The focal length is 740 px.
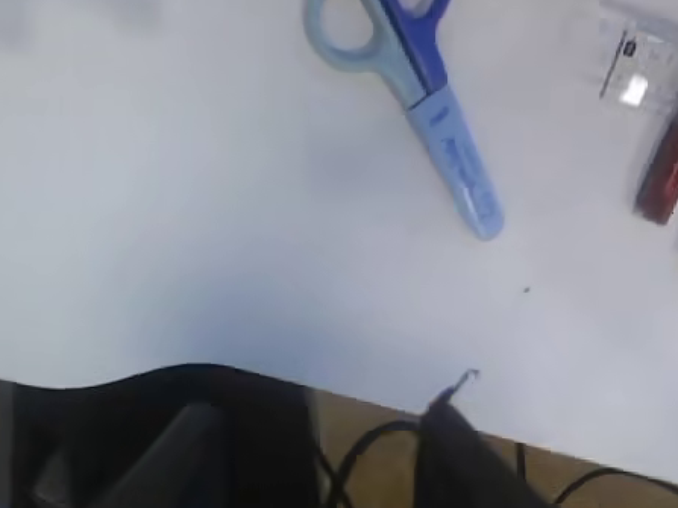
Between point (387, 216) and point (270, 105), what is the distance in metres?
0.06

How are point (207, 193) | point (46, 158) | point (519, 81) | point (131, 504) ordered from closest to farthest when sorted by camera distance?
point (131, 504) → point (46, 158) → point (207, 193) → point (519, 81)

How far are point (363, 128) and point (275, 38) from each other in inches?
1.78

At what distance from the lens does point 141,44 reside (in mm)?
231

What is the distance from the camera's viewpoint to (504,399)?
1.118 ft

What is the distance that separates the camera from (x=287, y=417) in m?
0.30

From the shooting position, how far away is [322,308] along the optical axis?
289 mm

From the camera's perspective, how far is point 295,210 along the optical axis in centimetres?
27.0

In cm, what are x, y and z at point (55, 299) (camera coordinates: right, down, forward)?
(-9.6, 1.5, 24.9)

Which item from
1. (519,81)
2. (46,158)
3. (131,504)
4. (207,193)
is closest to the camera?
(131,504)

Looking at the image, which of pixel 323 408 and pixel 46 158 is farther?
pixel 323 408

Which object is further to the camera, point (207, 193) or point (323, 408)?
point (323, 408)

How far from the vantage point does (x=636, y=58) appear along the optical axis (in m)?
0.29

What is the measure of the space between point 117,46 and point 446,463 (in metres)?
0.18

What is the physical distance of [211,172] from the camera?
10.00 inches

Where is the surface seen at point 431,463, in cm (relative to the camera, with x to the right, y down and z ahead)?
(1.3, 3.0, 10.6)

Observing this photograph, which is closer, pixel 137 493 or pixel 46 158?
pixel 137 493

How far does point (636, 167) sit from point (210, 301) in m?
0.19

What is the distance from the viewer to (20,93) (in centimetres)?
22.3

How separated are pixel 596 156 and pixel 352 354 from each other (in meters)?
0.13

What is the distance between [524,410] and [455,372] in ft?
0.15

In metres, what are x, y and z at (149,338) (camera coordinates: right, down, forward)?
(-0.069, 0.031, 0.267)

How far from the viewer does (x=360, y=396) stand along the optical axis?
1.021 feet
